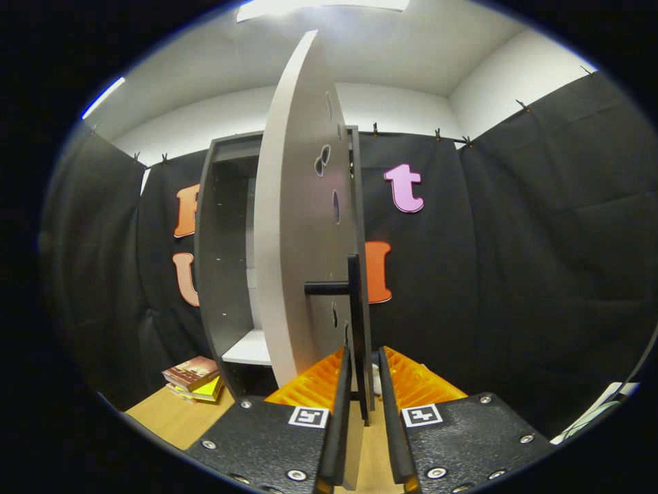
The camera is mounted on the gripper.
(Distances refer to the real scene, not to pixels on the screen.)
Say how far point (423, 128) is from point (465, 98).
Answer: 0.668 m
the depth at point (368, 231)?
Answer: 1.038 m
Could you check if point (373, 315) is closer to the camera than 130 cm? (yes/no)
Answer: Yes
